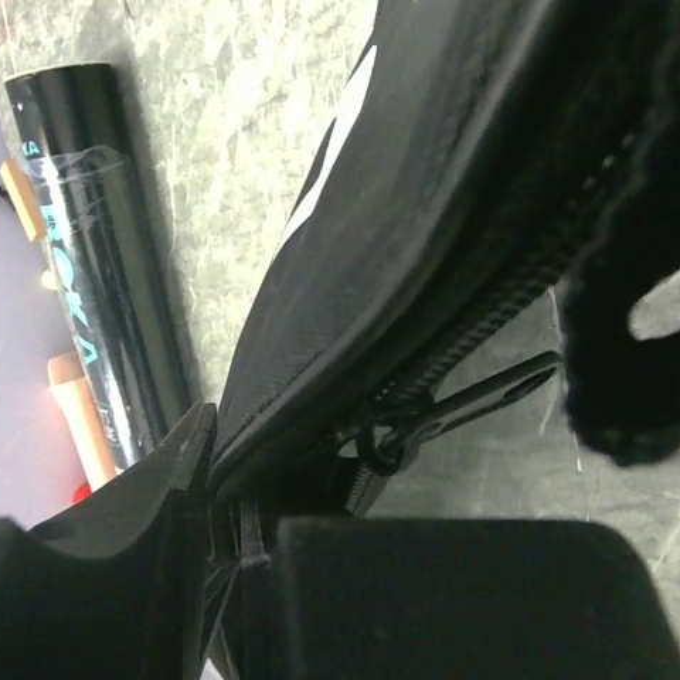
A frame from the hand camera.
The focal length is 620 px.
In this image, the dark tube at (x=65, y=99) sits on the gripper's left.
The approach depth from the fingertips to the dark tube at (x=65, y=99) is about 10.3 in.
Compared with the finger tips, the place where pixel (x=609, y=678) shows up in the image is lower.
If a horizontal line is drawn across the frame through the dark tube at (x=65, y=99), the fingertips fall below it.
